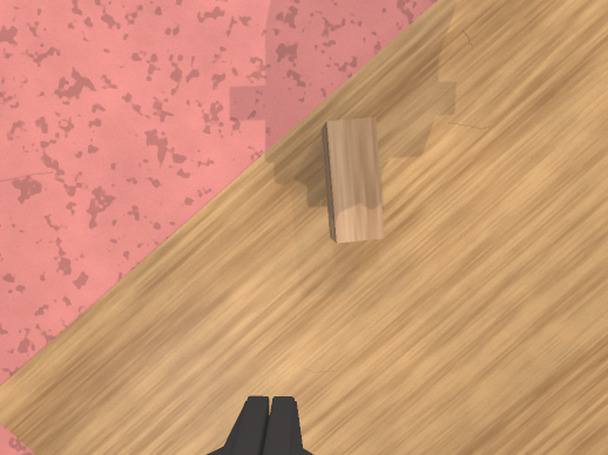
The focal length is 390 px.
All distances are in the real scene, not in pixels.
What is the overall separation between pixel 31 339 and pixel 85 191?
0.277ft

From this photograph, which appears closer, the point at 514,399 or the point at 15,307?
the point at 15,307

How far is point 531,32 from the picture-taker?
210 mm

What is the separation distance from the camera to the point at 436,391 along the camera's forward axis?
0.736 feet

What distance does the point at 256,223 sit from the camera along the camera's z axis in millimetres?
209

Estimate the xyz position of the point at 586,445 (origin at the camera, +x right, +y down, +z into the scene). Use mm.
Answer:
(170, 131, 234)

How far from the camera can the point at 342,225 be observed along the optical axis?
0.19 m

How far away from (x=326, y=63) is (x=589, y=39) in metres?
0.14

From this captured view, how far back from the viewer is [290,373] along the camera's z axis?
8.56 inches

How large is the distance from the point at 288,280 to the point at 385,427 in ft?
0.34

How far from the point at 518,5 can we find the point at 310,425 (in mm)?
253

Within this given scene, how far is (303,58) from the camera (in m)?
0.20

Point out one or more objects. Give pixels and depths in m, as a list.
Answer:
- block (352, 180): 0.186 m

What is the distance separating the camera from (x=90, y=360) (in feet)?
0.69

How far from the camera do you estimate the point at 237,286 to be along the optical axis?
21.1 cm

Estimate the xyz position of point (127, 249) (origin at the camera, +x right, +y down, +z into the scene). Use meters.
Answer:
(-0.093, 0.012, 0.208)
